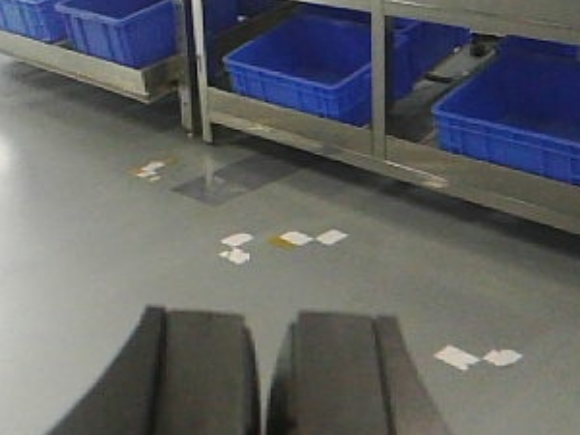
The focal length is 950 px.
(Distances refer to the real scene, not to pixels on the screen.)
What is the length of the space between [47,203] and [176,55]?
0.616 meters

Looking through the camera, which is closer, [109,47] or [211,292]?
[211,292]

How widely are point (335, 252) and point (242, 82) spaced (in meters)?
0.622

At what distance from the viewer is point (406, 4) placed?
6.591 ft

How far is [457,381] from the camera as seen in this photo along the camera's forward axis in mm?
1622

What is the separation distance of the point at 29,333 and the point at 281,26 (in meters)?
1.171

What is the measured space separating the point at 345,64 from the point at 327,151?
34.3 centimetres

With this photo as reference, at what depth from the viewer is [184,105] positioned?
8.686ft

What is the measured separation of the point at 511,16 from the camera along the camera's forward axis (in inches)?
72.99

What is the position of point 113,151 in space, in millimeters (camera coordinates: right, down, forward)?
(-488, -181, 2602)

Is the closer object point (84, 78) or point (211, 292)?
point (211, 292)

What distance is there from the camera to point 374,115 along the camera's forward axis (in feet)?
7.136

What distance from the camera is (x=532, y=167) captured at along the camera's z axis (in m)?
1.936

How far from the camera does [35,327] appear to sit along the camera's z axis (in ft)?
5.937

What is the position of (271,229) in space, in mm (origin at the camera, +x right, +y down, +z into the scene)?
(-42, 26, 2150)

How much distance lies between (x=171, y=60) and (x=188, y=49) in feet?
0.352

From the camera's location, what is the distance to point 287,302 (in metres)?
1.870

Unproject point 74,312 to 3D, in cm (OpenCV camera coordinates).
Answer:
(-42.1, 18.5, 185.8)

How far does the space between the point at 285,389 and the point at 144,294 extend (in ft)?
6.049

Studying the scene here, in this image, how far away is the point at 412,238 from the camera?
2.090 m
